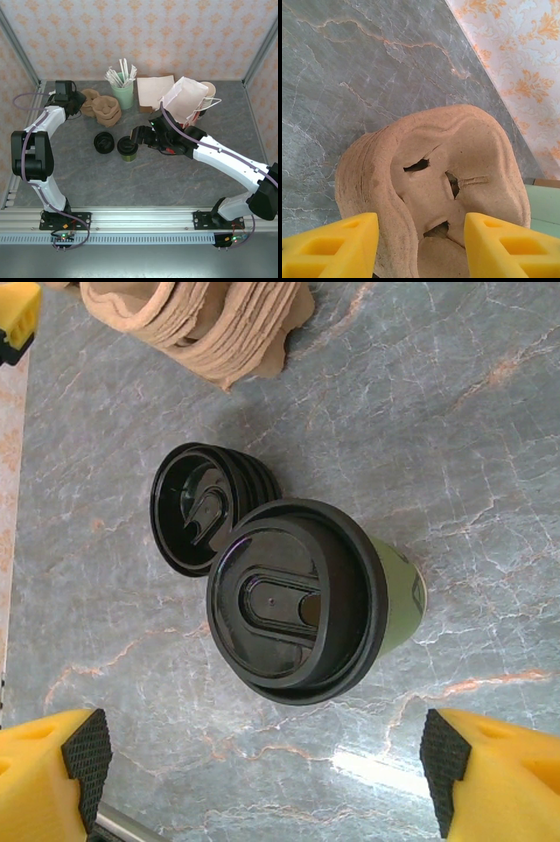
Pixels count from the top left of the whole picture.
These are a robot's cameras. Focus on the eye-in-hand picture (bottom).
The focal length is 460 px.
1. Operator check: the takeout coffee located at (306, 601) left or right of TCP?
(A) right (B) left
A
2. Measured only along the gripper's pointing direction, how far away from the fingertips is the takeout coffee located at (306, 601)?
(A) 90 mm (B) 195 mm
A
